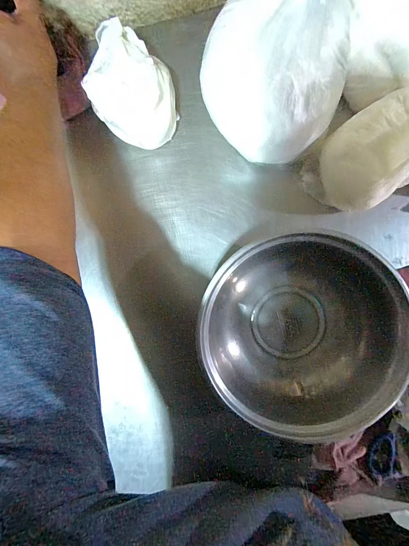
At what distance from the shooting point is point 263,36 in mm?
254

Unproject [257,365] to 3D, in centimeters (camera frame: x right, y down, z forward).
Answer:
(8.5, 14.8, 41.9)

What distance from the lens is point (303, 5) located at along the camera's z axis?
0.226 metres

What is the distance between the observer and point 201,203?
423mm

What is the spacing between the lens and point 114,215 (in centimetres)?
42.8

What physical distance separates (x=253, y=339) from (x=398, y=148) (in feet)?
1.057

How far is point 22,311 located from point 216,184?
330 mm

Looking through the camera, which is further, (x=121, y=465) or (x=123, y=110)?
(x=121, y=465)

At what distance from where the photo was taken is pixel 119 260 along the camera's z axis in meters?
0.437

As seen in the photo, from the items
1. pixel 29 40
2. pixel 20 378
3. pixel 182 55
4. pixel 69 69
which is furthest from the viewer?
pixel 182 55

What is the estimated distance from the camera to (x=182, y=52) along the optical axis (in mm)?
442

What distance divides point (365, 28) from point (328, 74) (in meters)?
0.126

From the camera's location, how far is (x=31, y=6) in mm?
298

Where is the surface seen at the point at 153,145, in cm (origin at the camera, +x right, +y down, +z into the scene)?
(-7.6, -18.9, 38.6)

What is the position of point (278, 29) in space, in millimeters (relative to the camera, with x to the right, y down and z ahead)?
(69, -226, 241)

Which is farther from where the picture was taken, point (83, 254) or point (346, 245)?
point (83, 254)

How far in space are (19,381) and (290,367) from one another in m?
0.378

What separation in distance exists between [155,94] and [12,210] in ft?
0.797

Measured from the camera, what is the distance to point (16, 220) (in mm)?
202

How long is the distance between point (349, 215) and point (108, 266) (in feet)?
1.298

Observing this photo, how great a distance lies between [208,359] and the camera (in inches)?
14.04

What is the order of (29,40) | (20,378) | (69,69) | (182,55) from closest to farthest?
1. (20,378)
2. (29,40)
3. (69,69)
4. (182,55)
